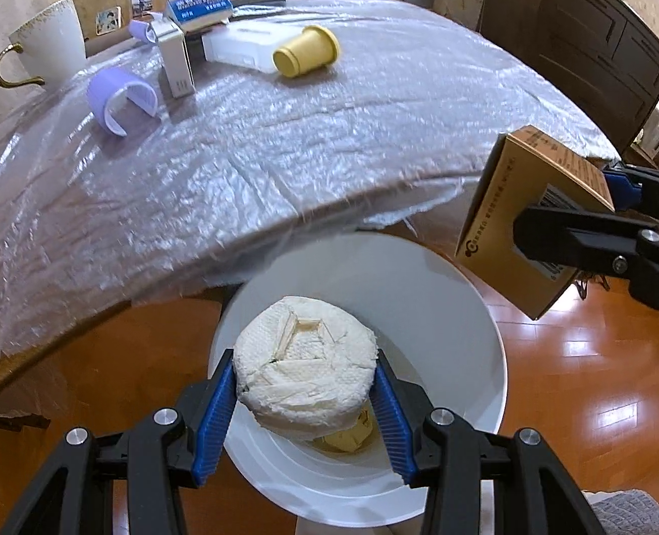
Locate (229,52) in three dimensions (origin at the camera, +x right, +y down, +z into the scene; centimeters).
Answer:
(-7.4, -17.5, 19.6)

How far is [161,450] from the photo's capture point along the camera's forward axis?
57mm

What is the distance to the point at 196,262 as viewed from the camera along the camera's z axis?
11.8 centimetres

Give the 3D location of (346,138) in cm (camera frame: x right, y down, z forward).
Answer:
(1.0, -6.9, 15.7)

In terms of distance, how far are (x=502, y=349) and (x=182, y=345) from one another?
1054mm

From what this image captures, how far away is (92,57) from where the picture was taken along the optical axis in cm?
26.3

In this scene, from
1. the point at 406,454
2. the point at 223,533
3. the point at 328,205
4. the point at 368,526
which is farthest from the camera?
the point at 223,533

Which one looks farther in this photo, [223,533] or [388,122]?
[223,533]

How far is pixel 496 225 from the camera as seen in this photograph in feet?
0.336

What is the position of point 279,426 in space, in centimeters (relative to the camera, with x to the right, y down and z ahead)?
(-1.6, 5.4, 9.6)

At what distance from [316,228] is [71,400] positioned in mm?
1357

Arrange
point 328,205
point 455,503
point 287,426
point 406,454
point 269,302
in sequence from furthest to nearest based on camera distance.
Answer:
1. point 269,302
2. point 328,205
3. point 287,426
4. point 406,454
5. point 455,503

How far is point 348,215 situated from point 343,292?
0.239 m

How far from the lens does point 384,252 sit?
320 millimetres

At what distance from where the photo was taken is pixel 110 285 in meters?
0.108

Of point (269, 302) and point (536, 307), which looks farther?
point (269, 302)

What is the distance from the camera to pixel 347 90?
0.186 m

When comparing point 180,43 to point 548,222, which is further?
point 180,43

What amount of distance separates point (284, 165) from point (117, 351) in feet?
3.974

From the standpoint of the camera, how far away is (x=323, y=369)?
4.06 inches

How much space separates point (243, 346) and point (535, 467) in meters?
0.106

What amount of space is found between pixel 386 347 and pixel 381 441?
0.465ft

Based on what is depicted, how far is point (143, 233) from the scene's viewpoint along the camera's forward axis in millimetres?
122
